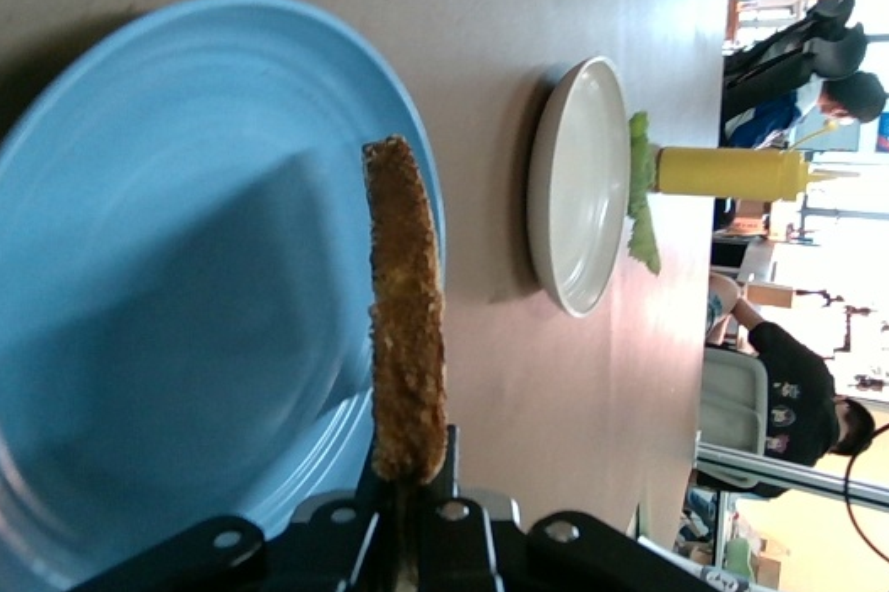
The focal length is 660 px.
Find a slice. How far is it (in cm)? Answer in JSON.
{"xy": [407, 309], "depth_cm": 12.6}
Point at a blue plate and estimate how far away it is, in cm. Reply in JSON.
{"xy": [132, 309], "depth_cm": 18.6}
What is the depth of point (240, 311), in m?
0.223
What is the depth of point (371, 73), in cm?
25.5
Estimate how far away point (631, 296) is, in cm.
79.3
